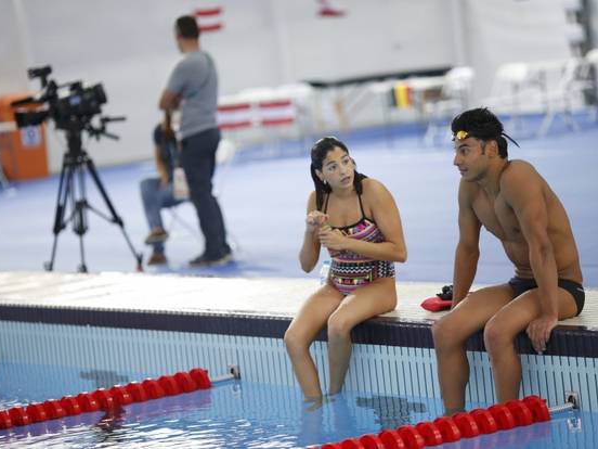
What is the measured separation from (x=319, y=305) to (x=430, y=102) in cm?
2756

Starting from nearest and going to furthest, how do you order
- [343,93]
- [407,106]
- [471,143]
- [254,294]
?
[471,143], [254,294], [407,106], [343,93]

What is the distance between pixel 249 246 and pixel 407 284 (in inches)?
293

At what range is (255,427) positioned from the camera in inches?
398

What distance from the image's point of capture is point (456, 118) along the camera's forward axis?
922 centimetres

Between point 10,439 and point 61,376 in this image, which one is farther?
point 61,376

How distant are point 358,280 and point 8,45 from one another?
1195 inches

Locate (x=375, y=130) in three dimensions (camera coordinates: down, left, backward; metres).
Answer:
(-1.89, -1.54, -47.18)

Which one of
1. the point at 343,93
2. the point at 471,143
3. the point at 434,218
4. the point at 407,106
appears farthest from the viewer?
the point at 343,93

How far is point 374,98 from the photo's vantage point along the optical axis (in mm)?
50585

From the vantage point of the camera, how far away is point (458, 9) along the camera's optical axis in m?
50.7

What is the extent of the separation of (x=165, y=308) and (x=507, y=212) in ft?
12.8

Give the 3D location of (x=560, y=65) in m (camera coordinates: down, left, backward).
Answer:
(-2.37, -3.91, -34.98)

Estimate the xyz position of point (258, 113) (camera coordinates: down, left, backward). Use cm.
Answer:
(-188, 69, -3969)

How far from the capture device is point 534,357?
30.2ft

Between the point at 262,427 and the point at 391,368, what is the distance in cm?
70

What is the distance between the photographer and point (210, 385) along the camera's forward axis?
463 inches

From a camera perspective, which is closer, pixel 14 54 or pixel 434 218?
pixel 434 218

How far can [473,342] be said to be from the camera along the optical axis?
953cm

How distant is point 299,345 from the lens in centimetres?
1030

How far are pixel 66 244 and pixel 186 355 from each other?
10.2 meters

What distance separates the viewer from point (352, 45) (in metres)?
50.2

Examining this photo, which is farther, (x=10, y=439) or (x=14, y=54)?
(x=14, y=54)
